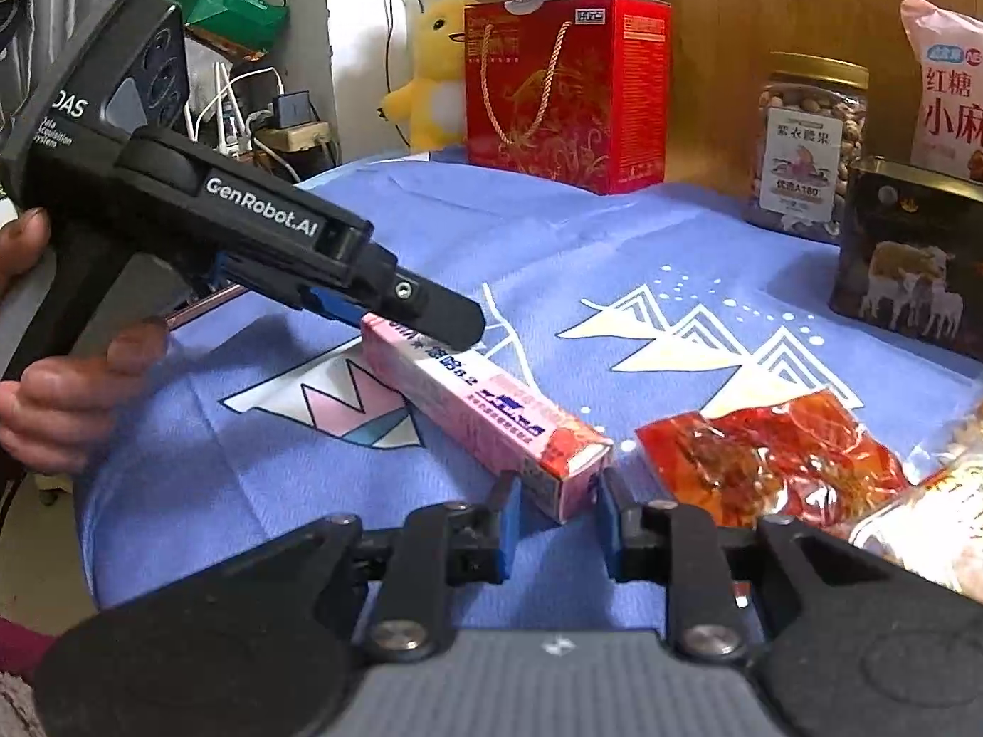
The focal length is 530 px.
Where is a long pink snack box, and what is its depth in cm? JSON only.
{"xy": [511, 428], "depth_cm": 15.4}
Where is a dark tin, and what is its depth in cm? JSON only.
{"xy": [978, 270], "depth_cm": 20.7}
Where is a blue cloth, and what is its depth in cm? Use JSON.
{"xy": [645, 306], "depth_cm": 27.4}
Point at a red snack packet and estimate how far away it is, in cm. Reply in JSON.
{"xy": [800, 457], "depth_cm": 16.1}
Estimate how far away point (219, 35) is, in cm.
61.7
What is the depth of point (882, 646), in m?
0.048
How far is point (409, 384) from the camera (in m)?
0.201
